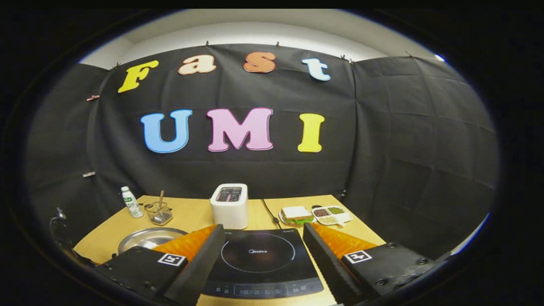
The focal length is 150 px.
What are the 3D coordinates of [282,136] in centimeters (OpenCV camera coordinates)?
(6.1, -10.9, 86.9)

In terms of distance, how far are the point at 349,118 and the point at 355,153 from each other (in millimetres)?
275

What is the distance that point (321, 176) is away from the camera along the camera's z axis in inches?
37.54

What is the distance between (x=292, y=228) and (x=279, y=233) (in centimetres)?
5.3

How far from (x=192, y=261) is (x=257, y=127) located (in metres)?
0.813

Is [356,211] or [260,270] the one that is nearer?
[260,270]

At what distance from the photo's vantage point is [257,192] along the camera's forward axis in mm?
885

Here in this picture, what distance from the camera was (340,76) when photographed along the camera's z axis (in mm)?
878

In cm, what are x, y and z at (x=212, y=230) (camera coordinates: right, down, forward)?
(-5.5, 8.0, 11.6)

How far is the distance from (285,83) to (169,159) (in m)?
0.864

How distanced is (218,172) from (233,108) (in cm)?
41.9

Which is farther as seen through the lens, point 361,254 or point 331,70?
point 331,70

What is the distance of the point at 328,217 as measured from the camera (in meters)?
0.556

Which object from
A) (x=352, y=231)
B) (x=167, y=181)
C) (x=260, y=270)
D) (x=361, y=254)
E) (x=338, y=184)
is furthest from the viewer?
(x=338, y=184)

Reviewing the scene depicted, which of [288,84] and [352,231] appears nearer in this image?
[352,231]

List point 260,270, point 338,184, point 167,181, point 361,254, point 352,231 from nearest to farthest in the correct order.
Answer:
point 361,254
point 260,270
point 352,231
point 167,181
point 338,184

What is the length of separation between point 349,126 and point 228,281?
1119mm

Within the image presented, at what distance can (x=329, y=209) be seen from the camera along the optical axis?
2.081ft

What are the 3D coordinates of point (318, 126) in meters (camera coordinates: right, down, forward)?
(0.290, -0.191, 0.901)

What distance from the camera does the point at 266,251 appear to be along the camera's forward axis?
1.066 feet

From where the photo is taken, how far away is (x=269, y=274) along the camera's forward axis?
9.05 inches

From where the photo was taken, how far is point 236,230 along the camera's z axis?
1.427 ft

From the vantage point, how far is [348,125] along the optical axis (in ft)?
3.091
